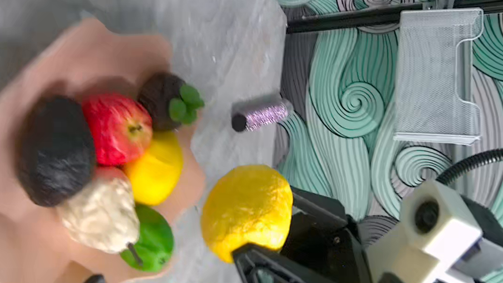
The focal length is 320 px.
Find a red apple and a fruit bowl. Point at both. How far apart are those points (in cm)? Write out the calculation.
Red apple: at (117, 134), depth: about 28.4 cm
Fruit bowl: at (89, 45), depth: about 28.7 cm
Offset in the image plane: about 7.9 cm
Depth offset = 28.7 - 28.4 = 0.3 cm
Total distance = sqrt(offset in the image plane^2 + depth offset^2) = sqrt(7.9^2 + 0.3^2) = 7.9 cm
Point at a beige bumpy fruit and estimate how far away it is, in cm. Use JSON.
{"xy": [99, 214], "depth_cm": 26.8}
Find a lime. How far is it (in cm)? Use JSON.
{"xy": [153, 241], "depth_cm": 30.4}
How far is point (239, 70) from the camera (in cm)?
63.5
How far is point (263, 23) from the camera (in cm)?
74.6
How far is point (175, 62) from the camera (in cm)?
46.6
